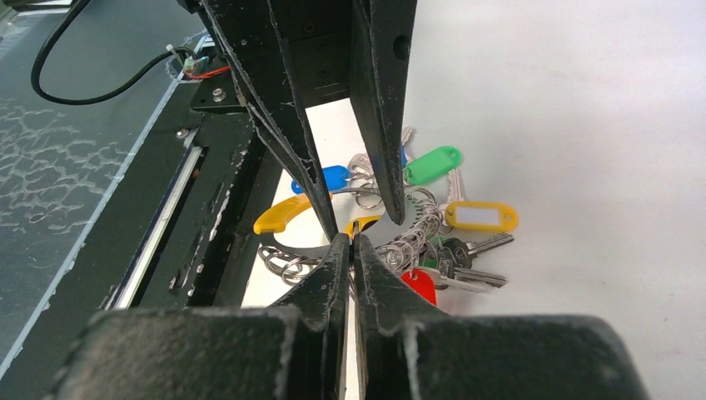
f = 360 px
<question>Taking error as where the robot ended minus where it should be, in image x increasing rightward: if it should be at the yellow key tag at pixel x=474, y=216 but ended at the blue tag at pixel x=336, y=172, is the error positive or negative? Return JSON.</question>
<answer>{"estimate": "negative"}</answer>
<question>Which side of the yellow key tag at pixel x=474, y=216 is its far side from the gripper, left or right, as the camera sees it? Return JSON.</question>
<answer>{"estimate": "right"}</answer>
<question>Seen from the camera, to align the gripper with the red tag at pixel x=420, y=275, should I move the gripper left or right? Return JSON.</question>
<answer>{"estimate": "right"}</answer>
